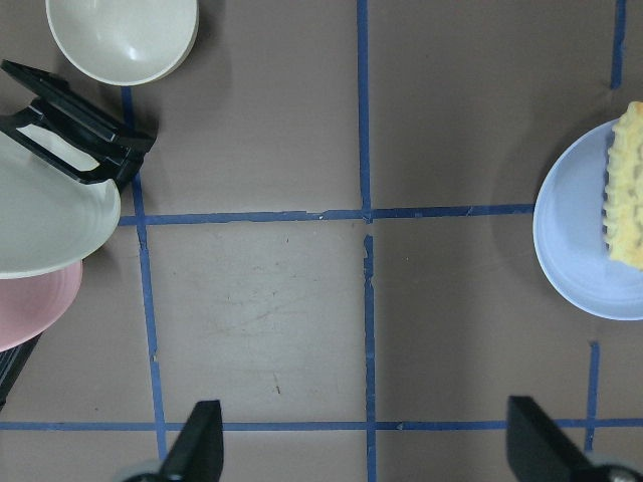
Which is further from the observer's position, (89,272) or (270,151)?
(89,272)

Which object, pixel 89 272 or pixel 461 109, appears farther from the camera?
pixel 89 272

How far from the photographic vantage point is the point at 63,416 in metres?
0.54

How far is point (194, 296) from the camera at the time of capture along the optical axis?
0.51m

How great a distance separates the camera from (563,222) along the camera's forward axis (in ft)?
1.54

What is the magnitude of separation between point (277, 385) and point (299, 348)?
5.0 centimetres

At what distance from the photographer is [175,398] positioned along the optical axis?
52.9cm

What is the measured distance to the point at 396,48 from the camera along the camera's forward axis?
1.495 ft

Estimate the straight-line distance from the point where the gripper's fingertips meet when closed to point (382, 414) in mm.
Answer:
388

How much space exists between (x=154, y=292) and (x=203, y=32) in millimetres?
275

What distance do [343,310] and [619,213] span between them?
289mm

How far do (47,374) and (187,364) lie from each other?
0.537ft

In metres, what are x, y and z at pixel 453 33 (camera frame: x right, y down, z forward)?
(0.125, -0.203, 0.451)

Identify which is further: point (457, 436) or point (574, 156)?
point (457, 436)

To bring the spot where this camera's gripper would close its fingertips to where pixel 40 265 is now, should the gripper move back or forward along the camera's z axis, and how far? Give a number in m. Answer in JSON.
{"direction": "forward", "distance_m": 0.220}

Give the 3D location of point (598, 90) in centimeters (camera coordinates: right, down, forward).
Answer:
(26.8, -14.9, 45.4)

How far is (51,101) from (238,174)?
0.18 metres

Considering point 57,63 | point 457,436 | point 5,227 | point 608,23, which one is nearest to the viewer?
point 5,227

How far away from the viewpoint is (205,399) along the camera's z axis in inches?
20.77

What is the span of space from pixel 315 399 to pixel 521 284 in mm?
255

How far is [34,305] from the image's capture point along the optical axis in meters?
0.44

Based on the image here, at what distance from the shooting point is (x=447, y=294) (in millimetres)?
495

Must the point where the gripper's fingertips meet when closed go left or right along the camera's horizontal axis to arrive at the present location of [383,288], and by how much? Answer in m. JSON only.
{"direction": "right", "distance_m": 0.051}

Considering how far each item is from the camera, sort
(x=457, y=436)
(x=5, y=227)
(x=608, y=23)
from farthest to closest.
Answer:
(x=457, y=436) > (x=608, y=23) > (x=5, y=227)

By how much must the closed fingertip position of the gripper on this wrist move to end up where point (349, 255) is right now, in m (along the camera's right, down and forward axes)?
(0.014, -0.044, 0.332)

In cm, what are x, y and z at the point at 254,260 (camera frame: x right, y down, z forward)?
(-7.4, 1.9, 49.8)

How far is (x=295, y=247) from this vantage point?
1.619 feet
